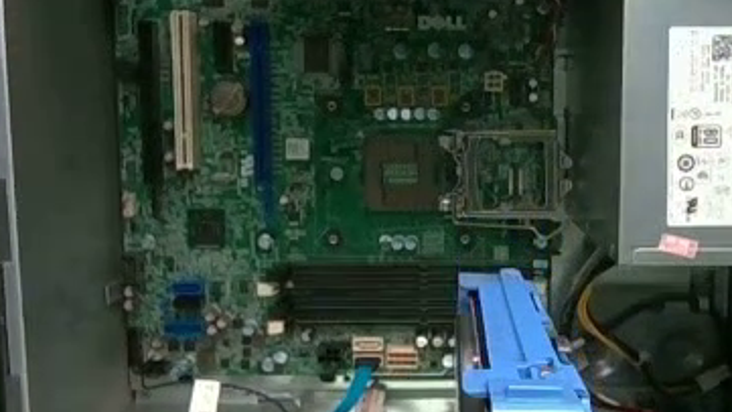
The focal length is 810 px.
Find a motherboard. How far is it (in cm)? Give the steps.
Location: (335, 151)
Edges: (123, 166), (559, 150)
Span in pixels = √((559 − 123)² + (166 − 150)²) = 436 px
Actual span ≈ 24.2 cm
Distance = focal length × actual span / span in pixels = 810 × 24.2 / 436 = 45.0 cm
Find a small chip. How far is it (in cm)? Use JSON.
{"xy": [207, 222], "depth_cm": 45.0}
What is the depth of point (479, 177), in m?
0.451
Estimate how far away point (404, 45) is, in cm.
44.3
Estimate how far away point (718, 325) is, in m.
0.475
